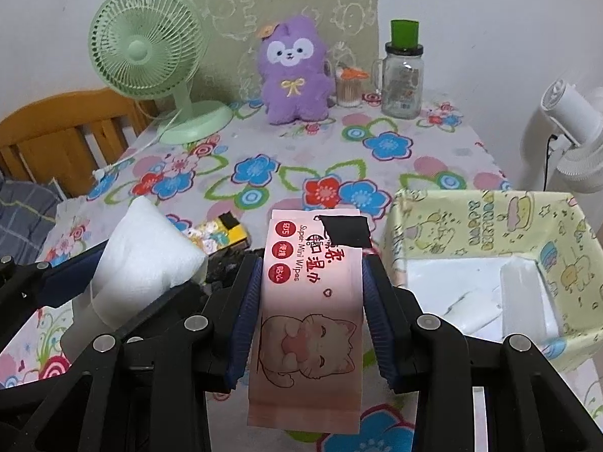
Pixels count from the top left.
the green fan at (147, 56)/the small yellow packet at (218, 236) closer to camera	small yellow packet
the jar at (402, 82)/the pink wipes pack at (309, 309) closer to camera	pink wipes pack
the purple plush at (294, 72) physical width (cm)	13.0
